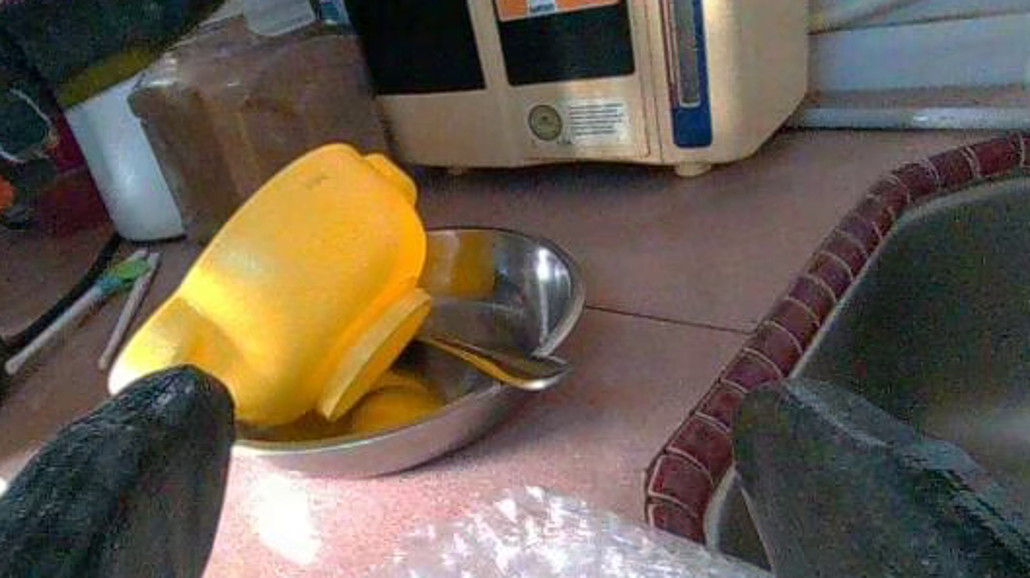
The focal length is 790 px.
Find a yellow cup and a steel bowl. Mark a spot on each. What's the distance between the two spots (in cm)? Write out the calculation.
Yellow cup: pixel (302, 300), depth ≈ 24.7 cm
Steel bowl: pixel (505, 289), depth ≈ 32.3 cm
Offset across the image ≈ 7.2 cm
Depth offset = 32.3 − 24.7 = 7.6 cm
Straight-line distance = √(offset across the image² + depth offset²) = √(7.2² + 7.6²) = 10.5 cm
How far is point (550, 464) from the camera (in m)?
0.250
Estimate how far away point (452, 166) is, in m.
0.462
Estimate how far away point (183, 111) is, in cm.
41.8
